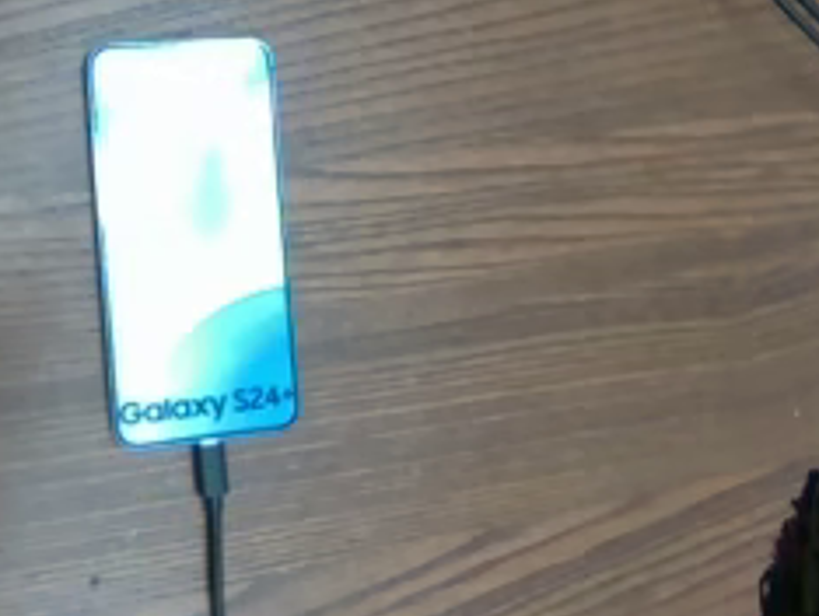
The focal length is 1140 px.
### So how long's the phone seen at 183,96? No need to be exact.
Roughly 16 cm.

### The phone seen at 183,96 width? No need to be exact.
Roughly 7 cm.

### How far is the phone seen at 183,96 from me, looking through this camera? No need to be exact.
Roughly 46 cm.

